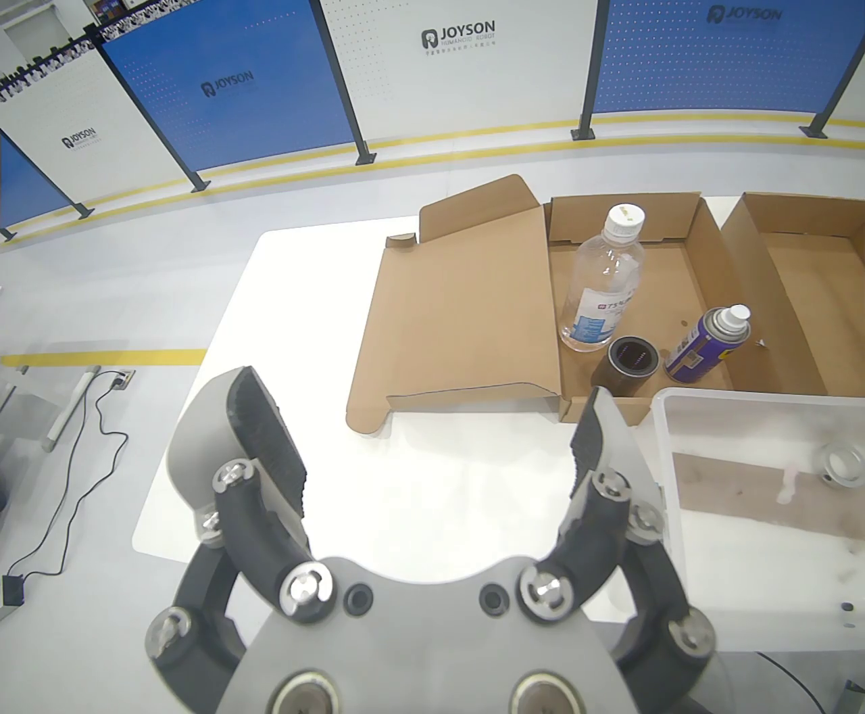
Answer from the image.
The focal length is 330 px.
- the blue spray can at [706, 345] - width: 1.7in
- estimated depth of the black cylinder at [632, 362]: 13.5in
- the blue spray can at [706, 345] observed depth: 12.4in
